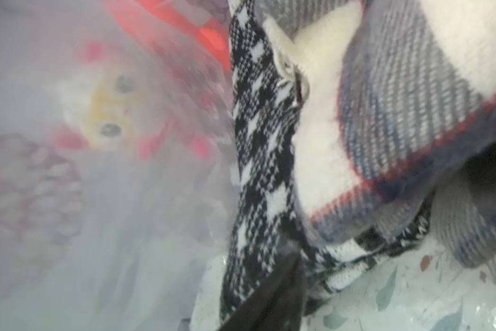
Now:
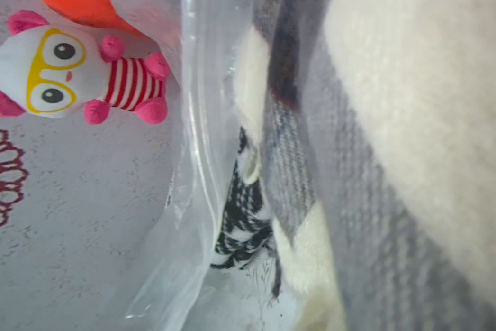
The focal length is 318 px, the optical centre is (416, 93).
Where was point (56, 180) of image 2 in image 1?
[112, 219]
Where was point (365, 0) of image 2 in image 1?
moved
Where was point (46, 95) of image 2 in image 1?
[104, 130]
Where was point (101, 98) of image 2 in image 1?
[157, 132]
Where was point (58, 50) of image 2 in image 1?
[121, 83]
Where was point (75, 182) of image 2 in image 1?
[130, 222]
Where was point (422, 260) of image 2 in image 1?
moved
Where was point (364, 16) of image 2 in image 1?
moved
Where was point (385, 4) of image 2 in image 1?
moved
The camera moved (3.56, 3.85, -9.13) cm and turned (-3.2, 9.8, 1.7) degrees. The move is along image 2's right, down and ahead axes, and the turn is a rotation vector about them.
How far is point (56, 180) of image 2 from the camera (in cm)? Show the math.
In image 1: (112, 219)
Lens distortion: small, but non-square pixels can throw off triangulation
Estimated depth ≈ 48.9 cm
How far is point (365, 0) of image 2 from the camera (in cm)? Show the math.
In image 1: it moved, so can't triangulate
Estimated depth ≈ 6.2 cm
